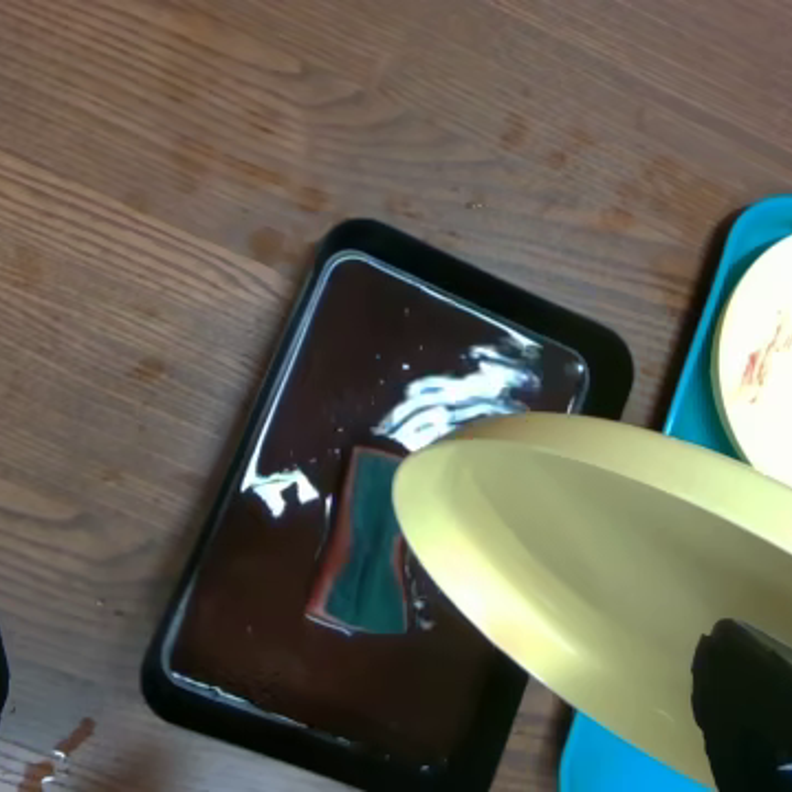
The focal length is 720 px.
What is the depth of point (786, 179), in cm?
46.9
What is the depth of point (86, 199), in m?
0.391
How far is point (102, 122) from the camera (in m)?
0.396
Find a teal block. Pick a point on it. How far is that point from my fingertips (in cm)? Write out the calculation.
Where the fingertips would meet: at (345, 651), depth ≈ 9.5 cm
Teal block: at (361, 559), depth ≈ 39.6 cm
Forward = object depth − fingertip depth = 39.6 − 9.5 = 30.1 cm
Right of the fingertips ≈ 0.6 cm
Down from the fingertips ≈ 5.6 cm
Straight-line distance = √(forward² + right² + down²) = √(30.1² + 0.6² + 5.6²) = 30.6 cm
